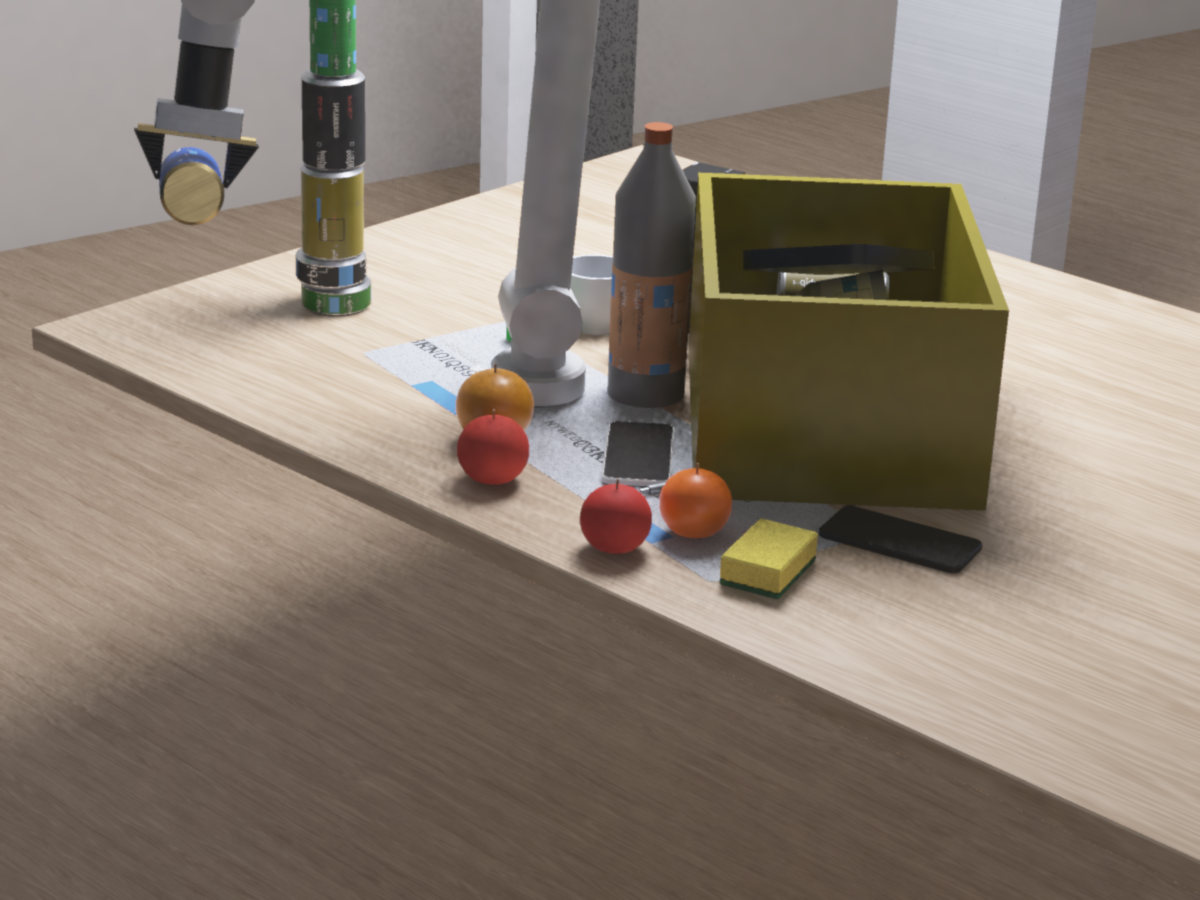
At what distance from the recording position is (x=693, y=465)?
246.6 centimetres

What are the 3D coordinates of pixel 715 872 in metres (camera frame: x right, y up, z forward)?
(0.140, -0.512, 2.865)

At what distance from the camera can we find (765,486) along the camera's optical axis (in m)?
2.42

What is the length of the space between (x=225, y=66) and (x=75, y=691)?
1.09m

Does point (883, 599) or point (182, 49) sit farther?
point (182, 49)

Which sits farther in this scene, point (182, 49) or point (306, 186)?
point (306, 186)

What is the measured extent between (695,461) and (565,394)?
25.7 centimetres

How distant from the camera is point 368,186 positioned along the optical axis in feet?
17.04

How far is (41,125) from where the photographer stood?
15.394 feet

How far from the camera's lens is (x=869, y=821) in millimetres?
2979

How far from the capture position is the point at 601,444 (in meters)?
2.54

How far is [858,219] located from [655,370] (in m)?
0.31

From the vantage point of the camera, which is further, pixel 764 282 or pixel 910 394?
pixel 764 282

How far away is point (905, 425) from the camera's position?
93.88 inches

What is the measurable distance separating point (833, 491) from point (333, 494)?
1.52m

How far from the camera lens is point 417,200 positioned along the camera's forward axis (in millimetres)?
5120

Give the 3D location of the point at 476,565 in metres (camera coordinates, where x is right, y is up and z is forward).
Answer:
(-0.187, -0.175, 3.574)
